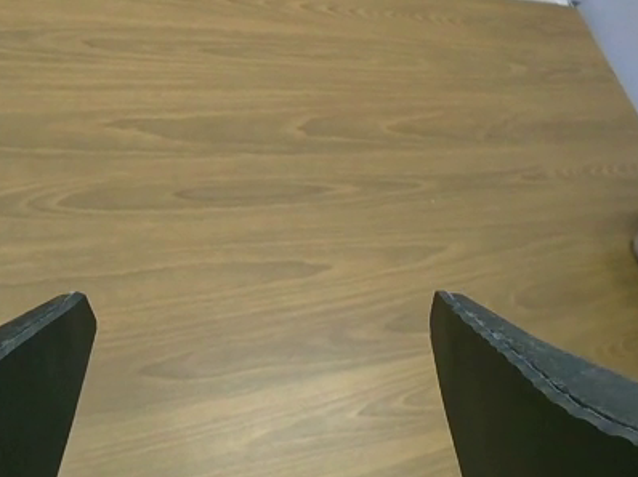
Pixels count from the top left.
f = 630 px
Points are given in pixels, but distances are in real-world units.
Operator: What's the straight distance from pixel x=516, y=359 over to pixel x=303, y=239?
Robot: I'd say 0.466 m.
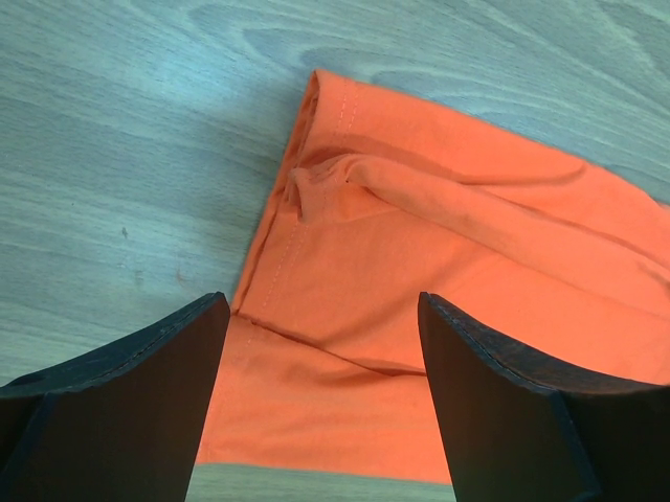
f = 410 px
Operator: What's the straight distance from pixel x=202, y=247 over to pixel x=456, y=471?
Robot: I'd say 0.159 m.
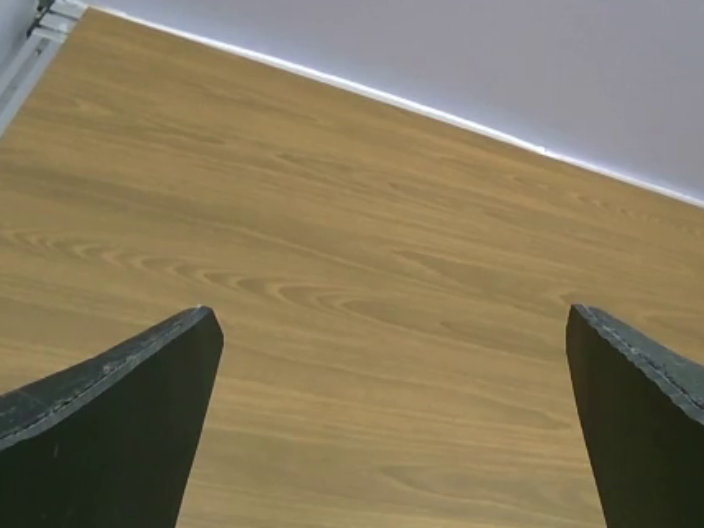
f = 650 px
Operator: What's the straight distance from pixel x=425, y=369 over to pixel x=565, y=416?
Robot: I'd say 0.139 m.
